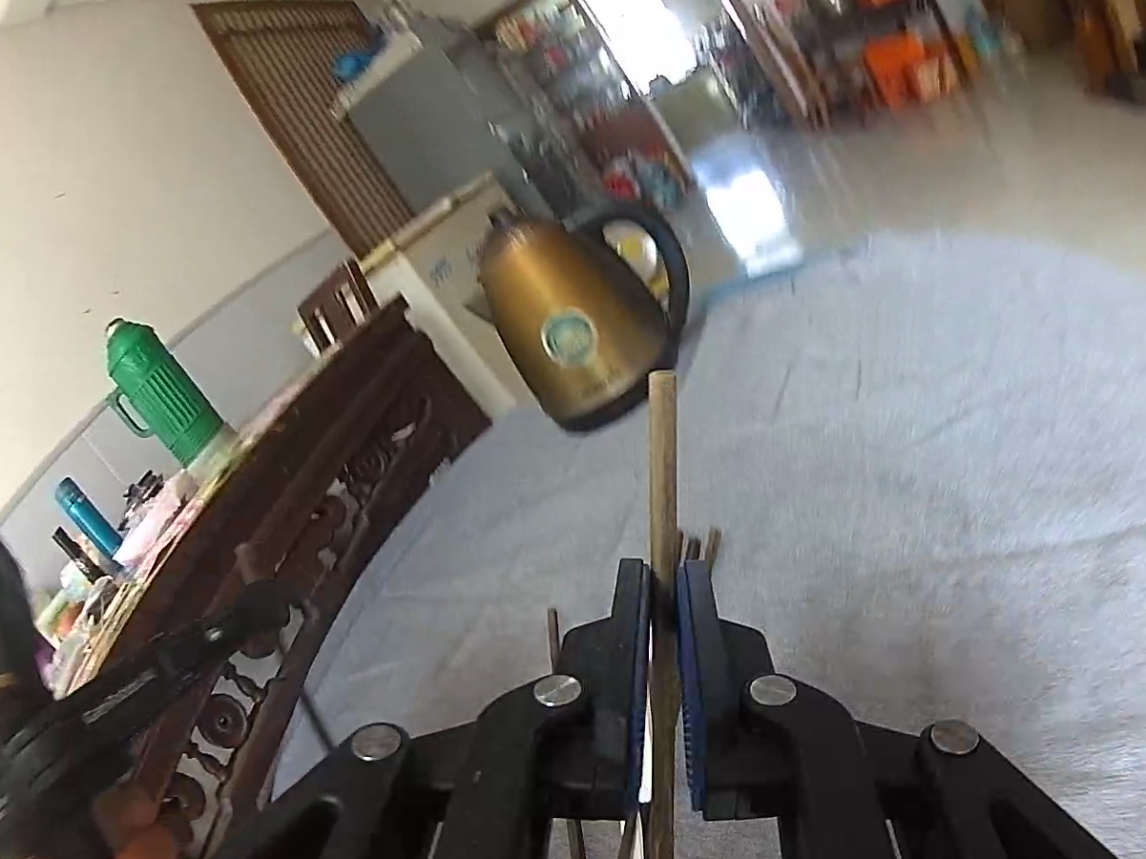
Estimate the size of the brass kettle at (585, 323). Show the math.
True size ≈ 21.1 cm
Edge pixels: (579, 216), (592, 428)
Apparent size = sqrt((592 - 579)^2 + (428 - 216)^2) = 212 px
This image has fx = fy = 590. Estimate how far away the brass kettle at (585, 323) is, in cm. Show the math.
Depth = focal length * true size / apparent size = 590 * 21.1 / 212 = 58.7 cm
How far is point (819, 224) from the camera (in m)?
2.310
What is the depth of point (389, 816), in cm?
5.6
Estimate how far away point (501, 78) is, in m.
2.957
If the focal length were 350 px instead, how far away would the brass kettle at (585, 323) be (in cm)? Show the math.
Depth = focal length * true size / apparent size = 350 * 21.1 / 212 = 34.8 cm
